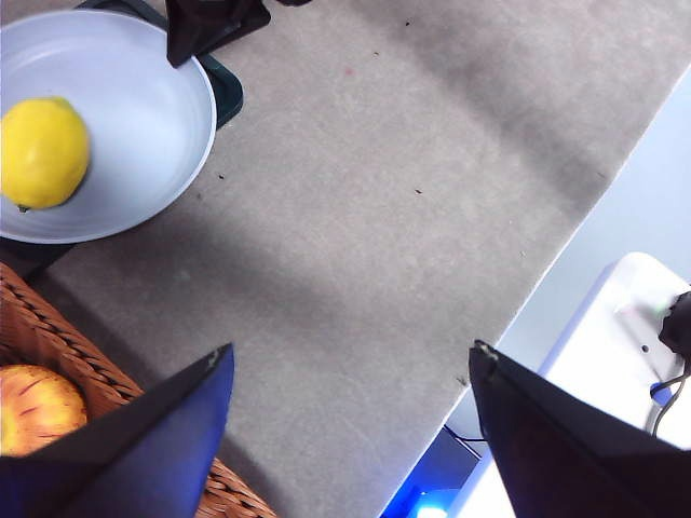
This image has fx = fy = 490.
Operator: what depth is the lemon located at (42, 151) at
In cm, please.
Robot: 32.9
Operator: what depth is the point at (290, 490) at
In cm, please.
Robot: 6.2
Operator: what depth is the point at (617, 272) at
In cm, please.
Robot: 42.5
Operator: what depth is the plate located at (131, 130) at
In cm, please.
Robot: 39.8
